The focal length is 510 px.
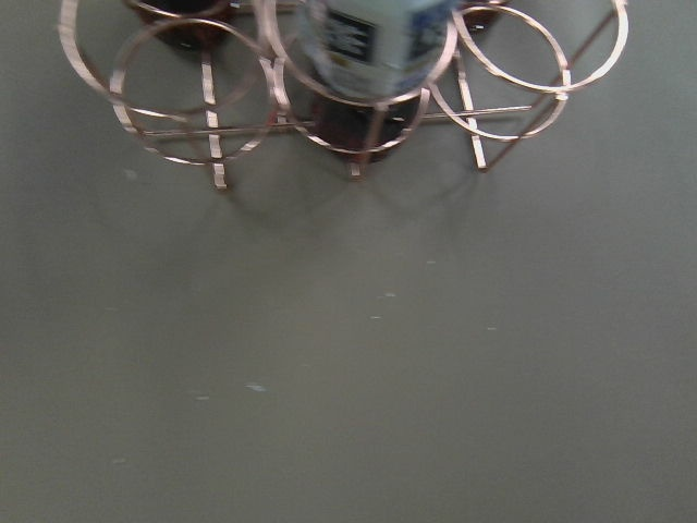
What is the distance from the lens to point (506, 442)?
0.33 meters

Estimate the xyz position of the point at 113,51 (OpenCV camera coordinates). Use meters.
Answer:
(-0.161, -0.145, 0.345)

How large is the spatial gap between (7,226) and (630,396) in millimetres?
426

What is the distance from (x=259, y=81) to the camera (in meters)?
0.35

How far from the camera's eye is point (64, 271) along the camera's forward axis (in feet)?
1.06

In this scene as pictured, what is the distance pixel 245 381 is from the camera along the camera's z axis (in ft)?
1.06

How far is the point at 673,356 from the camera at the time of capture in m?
0.35

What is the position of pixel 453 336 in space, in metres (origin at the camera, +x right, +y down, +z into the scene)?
(0.070, 0.048, 0.338)

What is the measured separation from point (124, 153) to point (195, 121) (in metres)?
0.05

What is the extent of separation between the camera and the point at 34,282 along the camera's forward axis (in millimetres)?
320

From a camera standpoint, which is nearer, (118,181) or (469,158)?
(118,181)

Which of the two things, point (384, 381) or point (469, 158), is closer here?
point (384, 381)

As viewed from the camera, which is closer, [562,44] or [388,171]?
[388,171]

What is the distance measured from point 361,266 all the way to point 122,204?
0.16m

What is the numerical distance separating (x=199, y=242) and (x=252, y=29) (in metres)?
0.15

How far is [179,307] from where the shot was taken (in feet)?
1.07

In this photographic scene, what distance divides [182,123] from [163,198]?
5.3 cm

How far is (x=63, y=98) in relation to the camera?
0.34 m

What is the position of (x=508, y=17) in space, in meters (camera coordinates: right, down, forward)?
(0.119, -0.183, 0.376)

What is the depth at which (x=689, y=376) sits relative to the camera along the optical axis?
1.142ft

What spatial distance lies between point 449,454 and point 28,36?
0.40m
